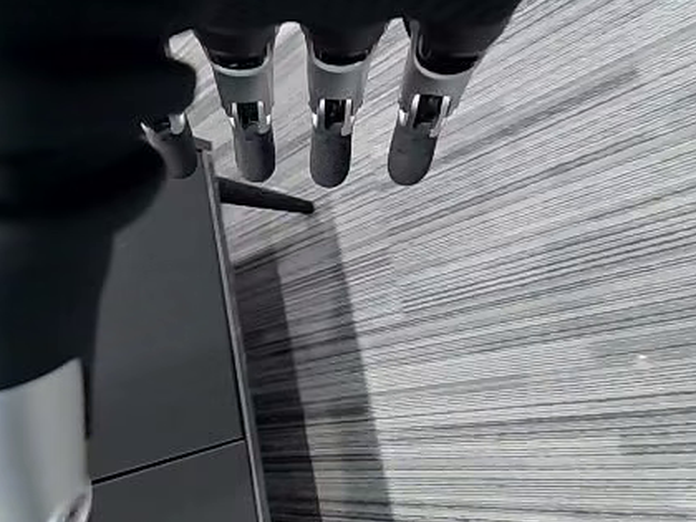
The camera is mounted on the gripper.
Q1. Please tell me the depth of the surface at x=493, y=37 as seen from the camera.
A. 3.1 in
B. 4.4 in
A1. B

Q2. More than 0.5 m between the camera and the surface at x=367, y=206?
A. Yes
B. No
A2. A

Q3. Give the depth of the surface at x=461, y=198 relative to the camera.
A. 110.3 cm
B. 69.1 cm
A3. B

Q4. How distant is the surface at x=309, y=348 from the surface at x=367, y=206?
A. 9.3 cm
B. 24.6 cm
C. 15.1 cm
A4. B

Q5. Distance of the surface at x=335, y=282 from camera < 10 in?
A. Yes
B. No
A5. B

